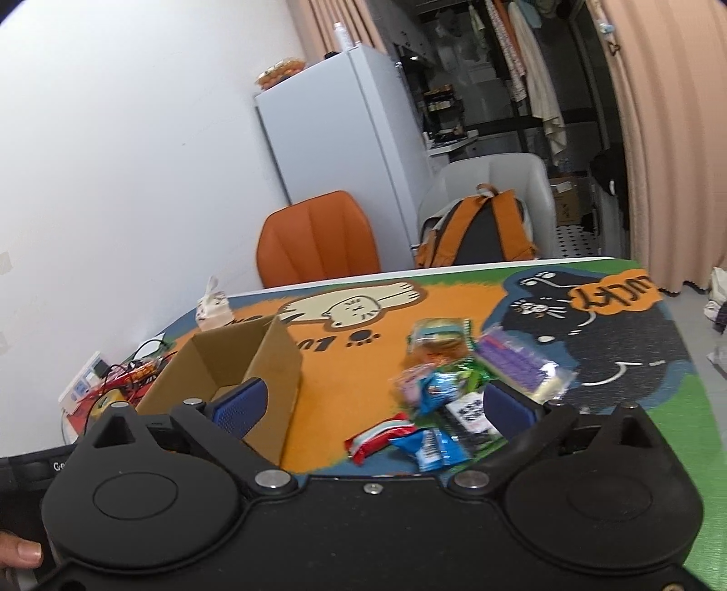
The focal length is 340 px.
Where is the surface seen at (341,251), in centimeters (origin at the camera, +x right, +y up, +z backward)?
(-11.9, 18.4, -129.9)

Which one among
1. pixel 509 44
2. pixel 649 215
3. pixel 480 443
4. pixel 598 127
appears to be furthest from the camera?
pixel 598 127

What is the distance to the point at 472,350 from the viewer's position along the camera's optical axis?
371 millimetres

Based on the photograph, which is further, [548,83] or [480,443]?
[548,83]

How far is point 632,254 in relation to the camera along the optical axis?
4.435ft

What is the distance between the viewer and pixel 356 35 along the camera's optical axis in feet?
4.305

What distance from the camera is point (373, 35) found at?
130.6cm

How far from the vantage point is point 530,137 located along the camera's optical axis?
9.066 ft

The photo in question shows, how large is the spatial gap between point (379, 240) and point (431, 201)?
1.130 ft

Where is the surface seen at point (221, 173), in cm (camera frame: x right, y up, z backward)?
(-57.7, 47.8, -113.7)

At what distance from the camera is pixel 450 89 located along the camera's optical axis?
2.675 meters

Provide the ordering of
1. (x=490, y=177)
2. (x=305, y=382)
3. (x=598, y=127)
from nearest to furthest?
(x=305, y=382) → (x=490, y=177) → (x=598, y=127)

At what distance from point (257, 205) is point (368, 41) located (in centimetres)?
100.6

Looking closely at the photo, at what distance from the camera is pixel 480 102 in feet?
9.091

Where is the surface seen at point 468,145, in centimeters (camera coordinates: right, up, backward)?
(78.6, 126.4, -250.8)

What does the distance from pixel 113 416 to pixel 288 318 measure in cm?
61.6

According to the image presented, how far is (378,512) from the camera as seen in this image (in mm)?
49

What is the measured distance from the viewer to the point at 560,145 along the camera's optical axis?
2.138 meters

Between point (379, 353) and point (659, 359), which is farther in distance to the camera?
point (379, 353)

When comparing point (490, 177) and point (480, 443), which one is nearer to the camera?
point (480, 443)

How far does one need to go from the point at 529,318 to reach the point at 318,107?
116.1 cm

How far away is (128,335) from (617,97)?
210.2cm

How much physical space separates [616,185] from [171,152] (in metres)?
1.959
